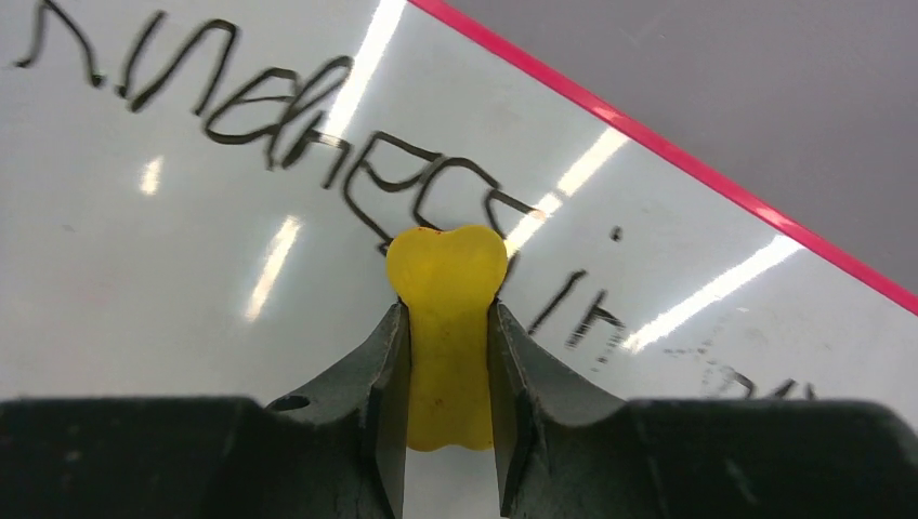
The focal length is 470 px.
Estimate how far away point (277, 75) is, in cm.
13.6
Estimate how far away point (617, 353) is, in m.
0.153
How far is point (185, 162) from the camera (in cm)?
14.0
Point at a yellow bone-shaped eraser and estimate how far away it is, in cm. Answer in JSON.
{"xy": [444, 265], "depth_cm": 13.7}
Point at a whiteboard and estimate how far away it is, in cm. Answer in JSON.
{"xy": [237, 135], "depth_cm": 13.8}
